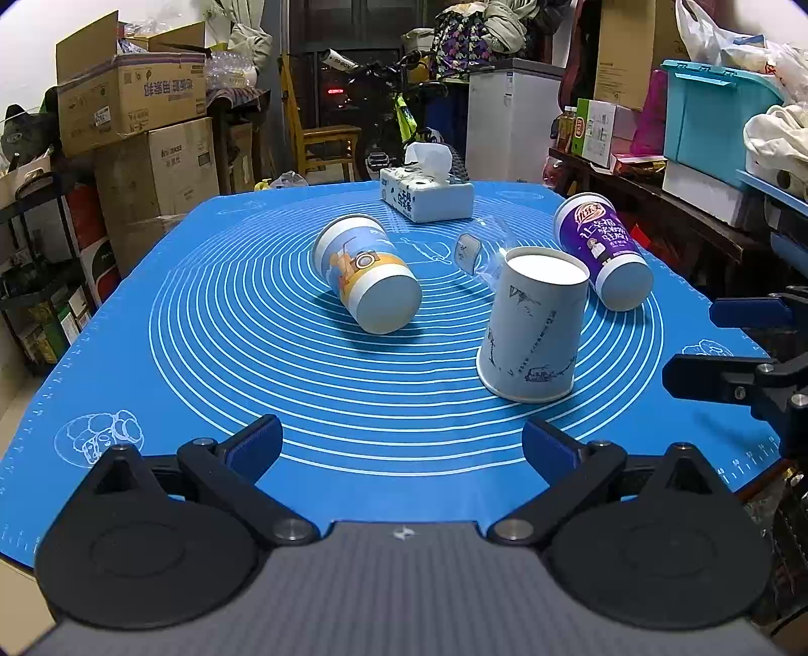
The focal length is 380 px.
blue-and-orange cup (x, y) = (365, 280)
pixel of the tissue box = (430, 194)
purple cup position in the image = (603, 252)
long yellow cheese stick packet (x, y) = Not found.
